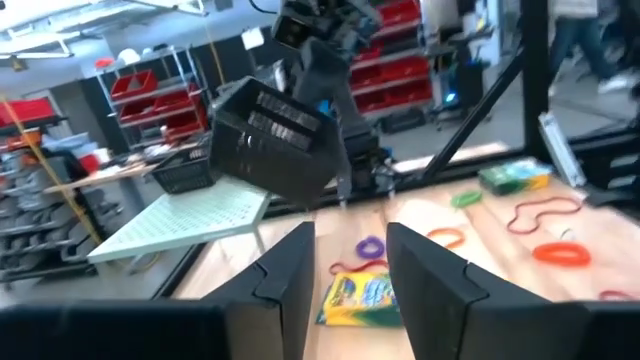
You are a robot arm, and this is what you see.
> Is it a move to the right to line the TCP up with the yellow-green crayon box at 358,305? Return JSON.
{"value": true}
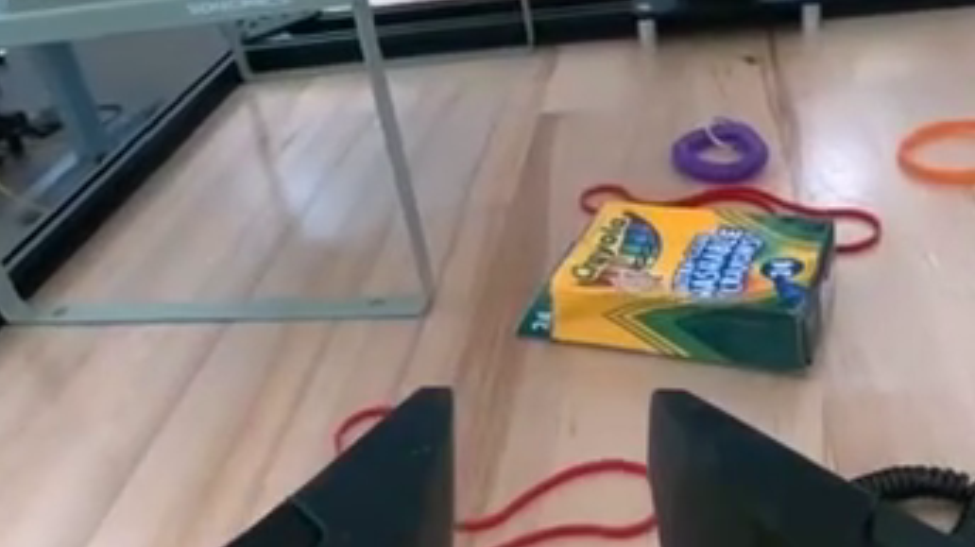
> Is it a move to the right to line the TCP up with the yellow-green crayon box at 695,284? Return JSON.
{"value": true}
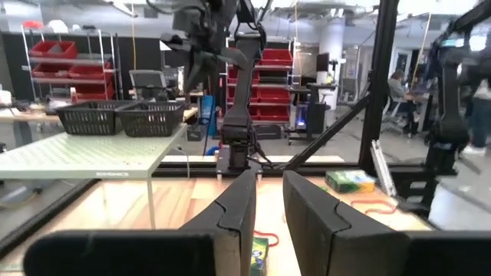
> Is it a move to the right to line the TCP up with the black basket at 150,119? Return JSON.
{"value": false}
